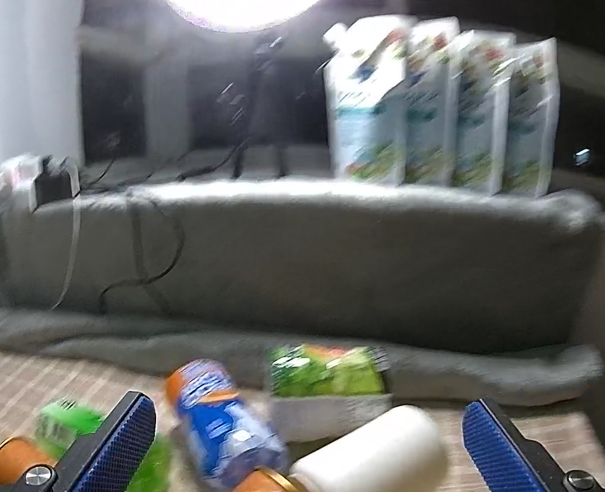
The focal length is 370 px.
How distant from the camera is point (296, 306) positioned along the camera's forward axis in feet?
1.26

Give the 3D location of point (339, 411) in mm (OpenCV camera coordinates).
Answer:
(28, 125, 262)

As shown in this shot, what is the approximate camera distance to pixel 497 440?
7.9 centimetres

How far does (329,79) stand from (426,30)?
0.484 feet

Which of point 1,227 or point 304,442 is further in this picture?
point 1,227

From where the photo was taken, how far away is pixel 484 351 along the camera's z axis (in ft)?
1.19

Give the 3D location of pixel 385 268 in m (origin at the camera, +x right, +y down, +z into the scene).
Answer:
(0.080, 0.022, 0.357)

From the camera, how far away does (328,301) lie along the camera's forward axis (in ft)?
1.23

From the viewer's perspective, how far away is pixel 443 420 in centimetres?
30.6

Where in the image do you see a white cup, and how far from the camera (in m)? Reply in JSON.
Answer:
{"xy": [377, 473], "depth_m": 0.189}

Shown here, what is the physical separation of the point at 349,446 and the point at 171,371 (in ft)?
0.81

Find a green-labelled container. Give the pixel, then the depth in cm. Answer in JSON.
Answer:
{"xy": [328, 388], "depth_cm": 26.6}

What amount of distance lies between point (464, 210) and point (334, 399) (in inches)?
8.30

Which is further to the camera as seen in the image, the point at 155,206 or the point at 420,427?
the point at 155,206

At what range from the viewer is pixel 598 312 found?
0.33 meters

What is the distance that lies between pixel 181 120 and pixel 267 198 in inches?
28.29

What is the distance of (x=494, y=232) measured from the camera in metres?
0.33

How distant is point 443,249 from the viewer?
1.122 feet

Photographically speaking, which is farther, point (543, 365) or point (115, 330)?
point (115, 330)
